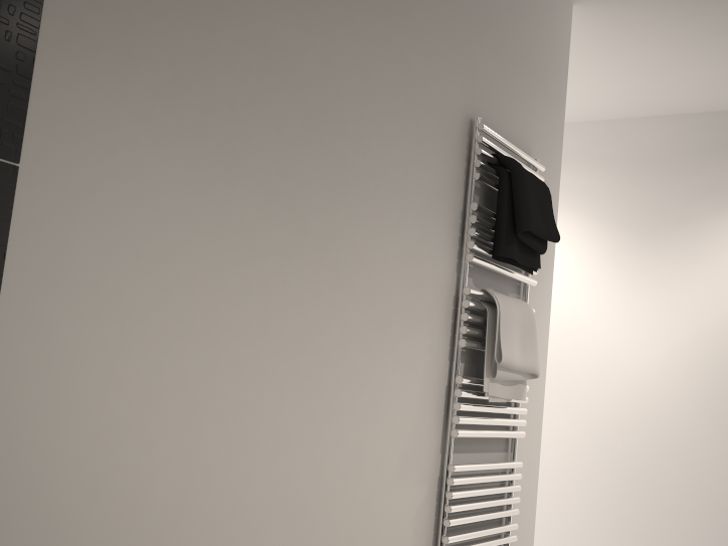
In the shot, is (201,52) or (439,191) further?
(439,191)

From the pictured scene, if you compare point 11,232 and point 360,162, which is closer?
point 11,232

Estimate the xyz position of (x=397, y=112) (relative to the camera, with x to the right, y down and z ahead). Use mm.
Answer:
(79, -382, 2120)

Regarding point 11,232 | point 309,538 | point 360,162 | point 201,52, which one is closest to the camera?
point 11,232

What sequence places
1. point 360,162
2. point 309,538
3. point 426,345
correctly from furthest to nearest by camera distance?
point 426,345, point 360,162, point 309,538

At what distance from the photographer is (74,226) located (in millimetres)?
1307

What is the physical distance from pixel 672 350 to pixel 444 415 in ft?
6.74

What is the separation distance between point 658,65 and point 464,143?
62.5 inches

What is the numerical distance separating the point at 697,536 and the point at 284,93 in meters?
3.04

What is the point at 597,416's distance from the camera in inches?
165

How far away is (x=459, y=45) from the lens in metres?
2.39

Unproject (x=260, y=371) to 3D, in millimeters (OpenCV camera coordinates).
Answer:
(-197, 188, 1696)

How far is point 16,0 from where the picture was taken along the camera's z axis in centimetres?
121

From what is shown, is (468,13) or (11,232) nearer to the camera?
(11,232)

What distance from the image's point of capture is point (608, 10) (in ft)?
10.4

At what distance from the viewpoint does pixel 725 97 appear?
3935mm

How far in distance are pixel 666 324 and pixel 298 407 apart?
2730 millimetres

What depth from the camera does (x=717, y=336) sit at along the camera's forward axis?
398 cm

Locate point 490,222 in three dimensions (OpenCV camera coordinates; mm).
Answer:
(361, -145, 2586)

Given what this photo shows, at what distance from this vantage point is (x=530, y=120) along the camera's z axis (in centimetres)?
283

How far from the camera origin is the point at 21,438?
1.23m

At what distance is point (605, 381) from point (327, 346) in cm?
261

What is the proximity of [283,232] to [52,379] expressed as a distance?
1.97 ft
